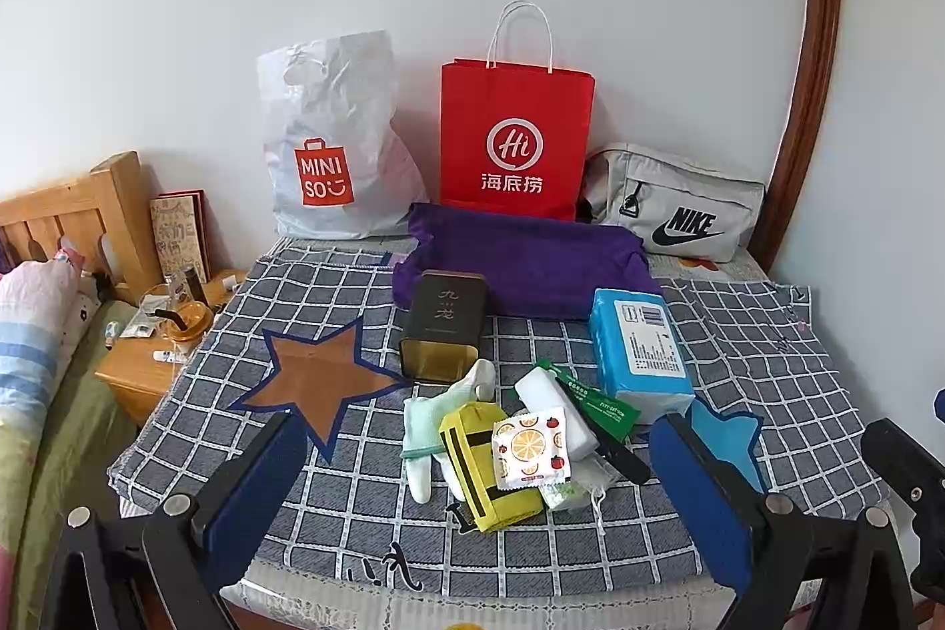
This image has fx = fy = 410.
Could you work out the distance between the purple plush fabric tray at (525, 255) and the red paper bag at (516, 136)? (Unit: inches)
Around 7.3 in, point to point.
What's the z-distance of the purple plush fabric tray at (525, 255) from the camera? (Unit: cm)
Estimated at 63.1 cm.
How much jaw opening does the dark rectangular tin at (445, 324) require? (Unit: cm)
Looks like 7.7 cm.
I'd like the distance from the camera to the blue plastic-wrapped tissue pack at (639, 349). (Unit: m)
Its depth is about 0.404 m.
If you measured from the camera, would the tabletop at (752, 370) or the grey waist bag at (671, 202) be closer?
The tabletop is closest.
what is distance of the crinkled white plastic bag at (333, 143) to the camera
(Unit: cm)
50.6 cm, roughly.
